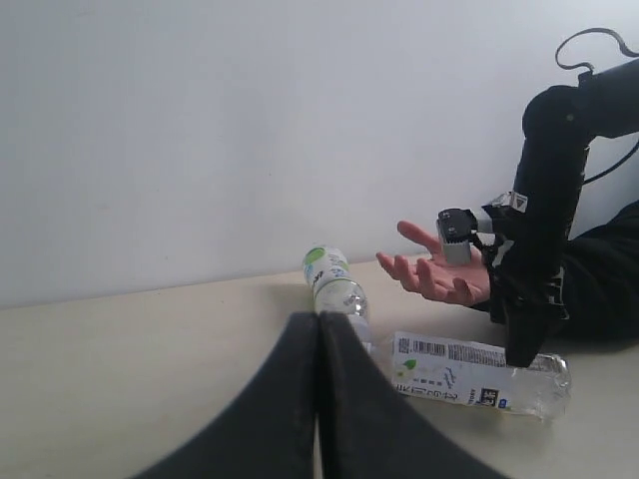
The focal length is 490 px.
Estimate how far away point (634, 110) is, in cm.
37.4
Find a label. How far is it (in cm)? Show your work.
Pixel: (324, 261)
Opposite edges: (304, 276), (344, 257)
Size in pixels = sqrt((344 - 304)^2 + (276 - 257)^2) = 44 px
Real size: about 6.4 cm
Distance = focal length * real size / size in pixels = 490 * 6.4 / 44 = 71.3 cm
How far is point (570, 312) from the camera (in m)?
0.638
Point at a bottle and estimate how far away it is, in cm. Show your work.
Pixel: (337, 293)
Opposite edges: (315, 307), (363, 293)
Size in pixels = sqrt((363 - 315)^2 + (307 - 293)^2) = 50 px
Real size: about 6.4 cm
Distance = focal length * real size / size in pixels = 490 * 6.4 / 50 = 62.7 cm
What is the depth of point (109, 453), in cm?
40.8
